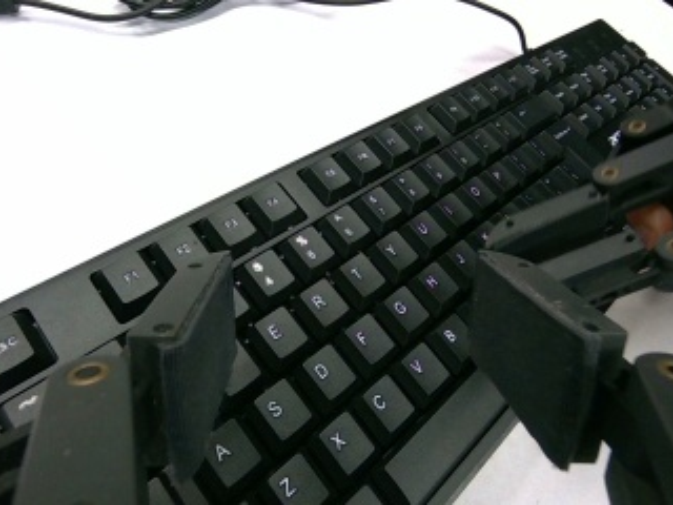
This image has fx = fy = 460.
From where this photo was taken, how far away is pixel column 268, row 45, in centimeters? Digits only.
25.0

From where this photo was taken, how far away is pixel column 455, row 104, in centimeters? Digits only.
23.1

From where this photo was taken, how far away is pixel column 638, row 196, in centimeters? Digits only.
16.2

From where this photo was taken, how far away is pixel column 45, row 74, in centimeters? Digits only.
19.6

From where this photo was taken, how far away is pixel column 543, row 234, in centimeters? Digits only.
15.9

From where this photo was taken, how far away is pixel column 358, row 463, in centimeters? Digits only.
13.4

